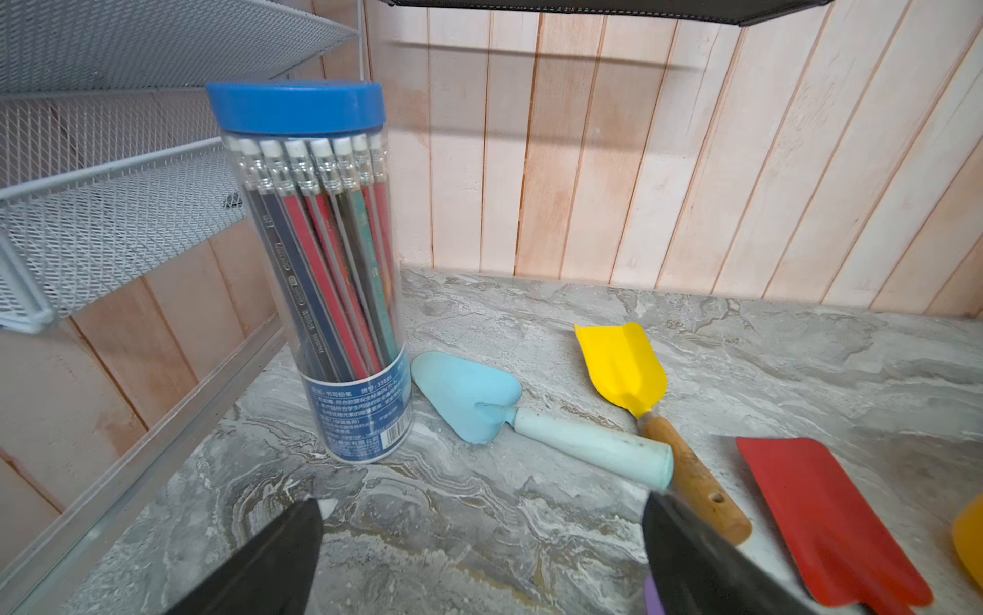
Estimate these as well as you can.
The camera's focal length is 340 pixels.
The lateral shift required before the jaws line up with the red shovel located at (855, 567) is 211 millimetres to the right.
The remaining forward travel before the fingers are even with the red shovel located at (855, 567) is 51 millimetres.
The TCP, moving up or down in the tool frame to center on the red shovel located at (855, 567), needs to go 118 millimetres down.
